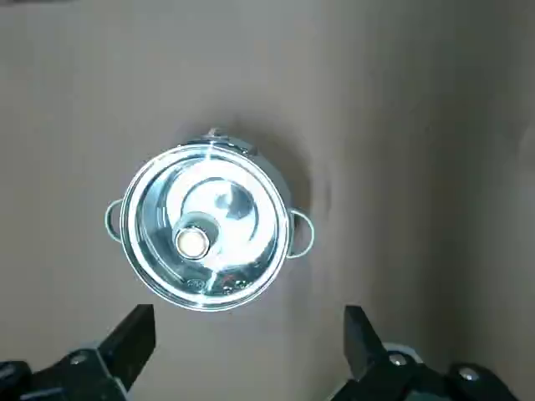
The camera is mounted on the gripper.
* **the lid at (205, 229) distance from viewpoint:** 416 mm.
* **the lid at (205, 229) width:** 246 mm.
